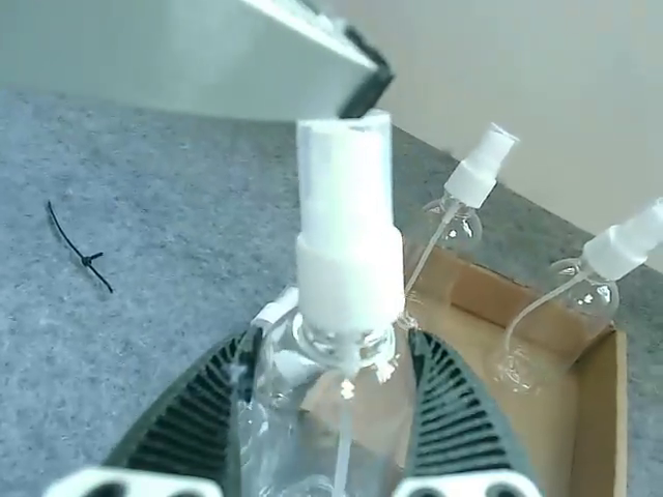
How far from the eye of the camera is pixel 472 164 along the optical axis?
24.4 centimetres

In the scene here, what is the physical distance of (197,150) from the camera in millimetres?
433

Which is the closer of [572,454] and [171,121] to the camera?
[572,454]

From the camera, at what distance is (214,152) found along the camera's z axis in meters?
0.435

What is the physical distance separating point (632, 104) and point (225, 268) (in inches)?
13.68

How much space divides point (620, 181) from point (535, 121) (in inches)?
3.58

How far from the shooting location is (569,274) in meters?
0.249

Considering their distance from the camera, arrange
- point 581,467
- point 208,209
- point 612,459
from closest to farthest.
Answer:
1. point 612,459
2. point 581,467
3. point 208,209

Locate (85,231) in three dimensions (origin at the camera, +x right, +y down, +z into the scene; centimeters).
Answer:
(-18.5, -1.3, 33.7)

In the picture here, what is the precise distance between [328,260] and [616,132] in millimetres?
395

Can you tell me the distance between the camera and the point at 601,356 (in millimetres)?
299

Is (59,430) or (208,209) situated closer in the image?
(59,430)

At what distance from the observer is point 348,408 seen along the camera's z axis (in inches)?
4.21

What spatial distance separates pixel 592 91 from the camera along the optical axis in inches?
15.53

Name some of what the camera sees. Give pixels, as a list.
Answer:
- black tie [85,260]

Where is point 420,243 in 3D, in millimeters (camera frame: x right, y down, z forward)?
(46, -3, 277)

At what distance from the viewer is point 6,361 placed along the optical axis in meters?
0.257
